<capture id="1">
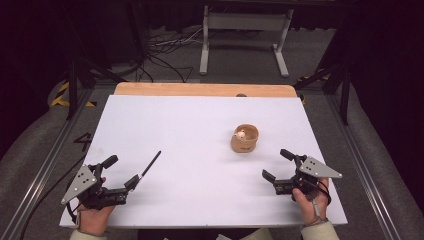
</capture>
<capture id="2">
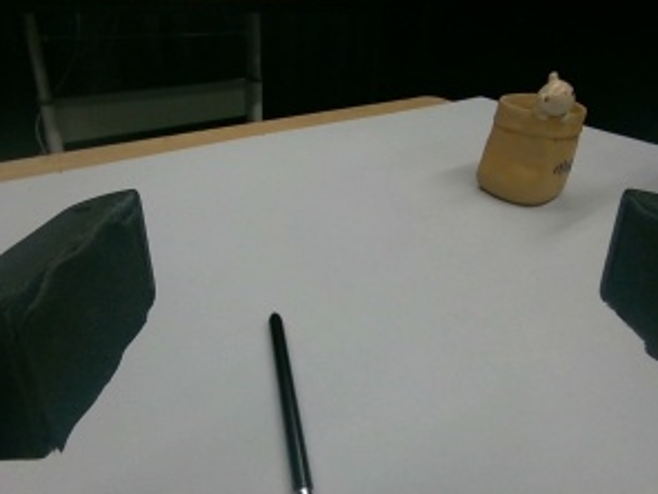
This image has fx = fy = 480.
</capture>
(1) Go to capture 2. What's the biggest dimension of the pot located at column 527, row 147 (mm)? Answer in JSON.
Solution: {"estimate_mm": 108}
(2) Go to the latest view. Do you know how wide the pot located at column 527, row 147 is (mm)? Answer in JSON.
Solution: {"estimate_mm": 69}
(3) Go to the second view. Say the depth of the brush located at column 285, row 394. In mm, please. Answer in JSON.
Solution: {"estimate_mm": 212}
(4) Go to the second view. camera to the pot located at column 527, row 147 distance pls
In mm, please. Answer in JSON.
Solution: {"estimate_mm": 391}
